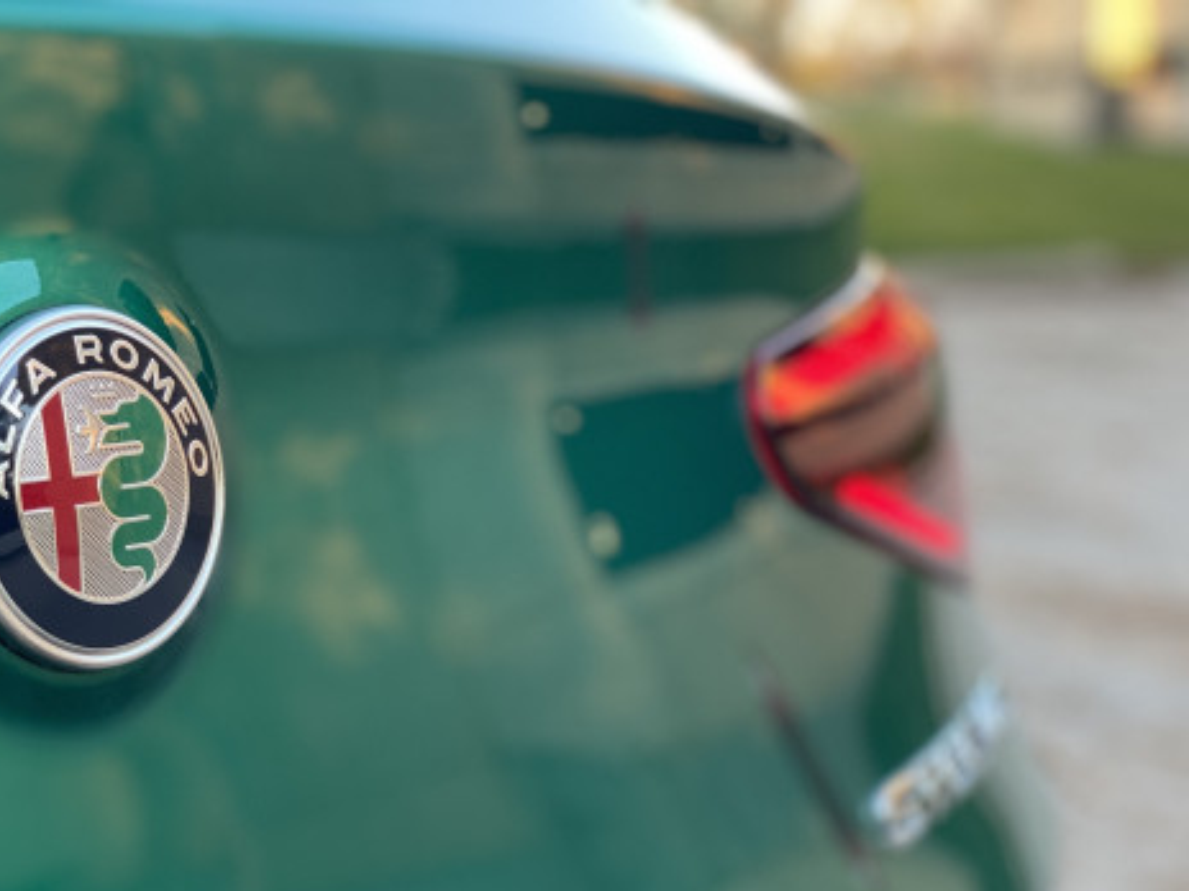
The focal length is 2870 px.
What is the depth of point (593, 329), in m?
0.736
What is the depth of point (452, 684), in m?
0.689
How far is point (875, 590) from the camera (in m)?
0.820
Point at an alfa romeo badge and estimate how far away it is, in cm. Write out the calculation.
Location: (80, 487)
Endpoints: (65, 308), (98, 669)
Size in pixels = √((98 − 65)² + (669 − 308)²) = 363 px
Physical size ≈ 7.4 cm
Distance from the camera = focal length × physical size ÷ size in pixels = 2870 × 7.4 ÷ 363 = 58.5 cm
